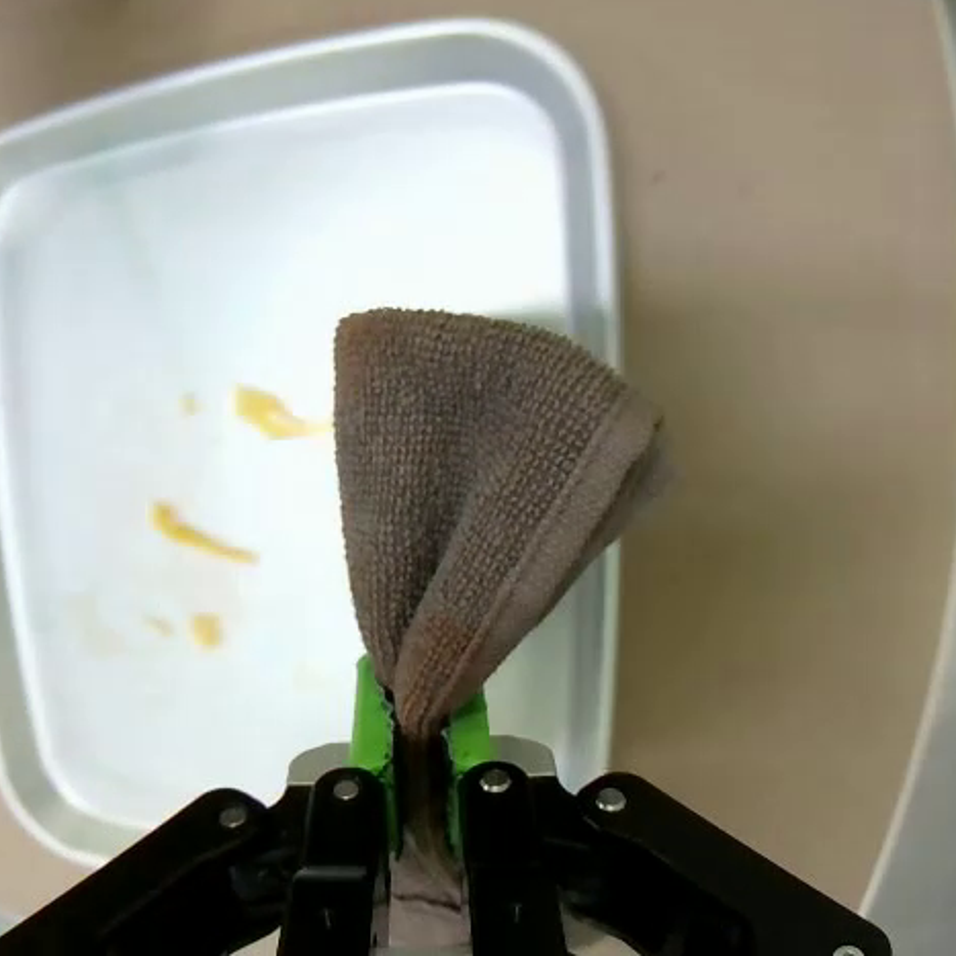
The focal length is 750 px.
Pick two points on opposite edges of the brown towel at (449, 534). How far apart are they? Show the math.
True span ≈ 5.0 cm
Opposite edges: (347, 543), (625, 521)
Span in the image = √((625 − 347)² + (543 − 521)²) = 279 px
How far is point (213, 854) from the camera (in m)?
0.09
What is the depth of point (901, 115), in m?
0.18
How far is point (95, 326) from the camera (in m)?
0.30
